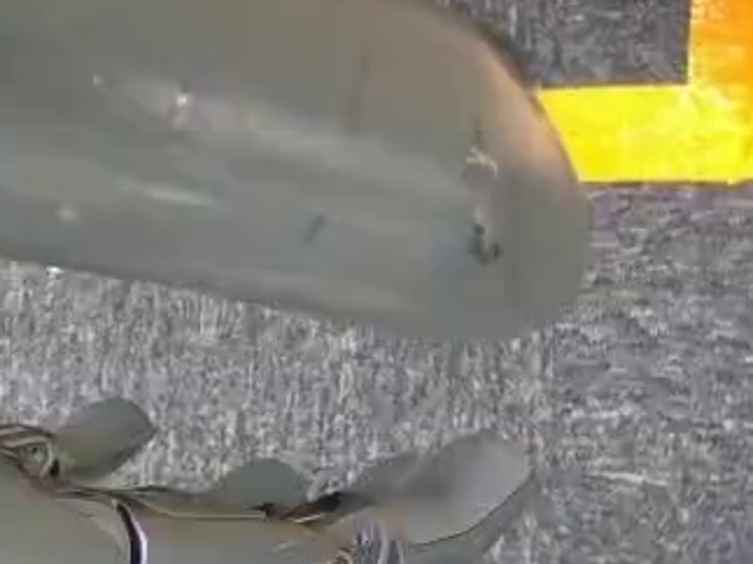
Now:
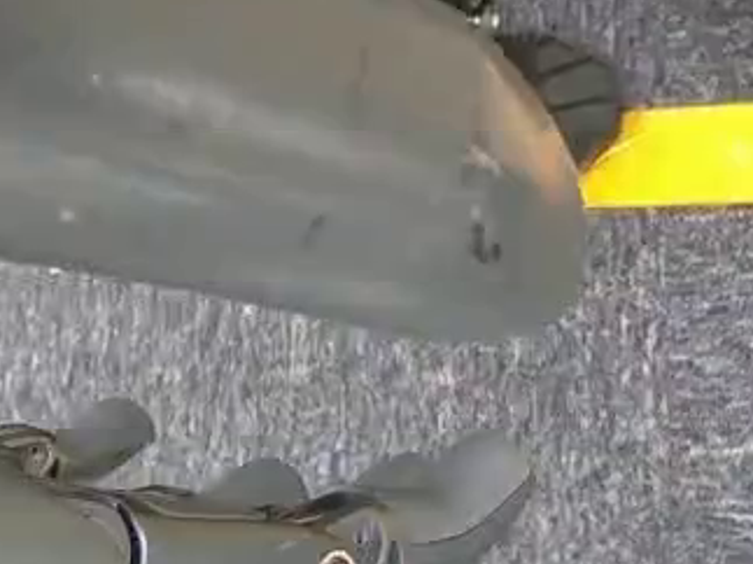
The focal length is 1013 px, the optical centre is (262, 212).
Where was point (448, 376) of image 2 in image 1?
[351, 339]
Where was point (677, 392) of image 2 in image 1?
[562, 358]
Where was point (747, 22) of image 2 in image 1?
[640, 7]
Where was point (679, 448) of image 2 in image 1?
[562, 411]
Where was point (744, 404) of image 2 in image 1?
[622, 370]
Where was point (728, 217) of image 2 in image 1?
[614, 194]
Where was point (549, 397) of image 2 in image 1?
[445, 361]
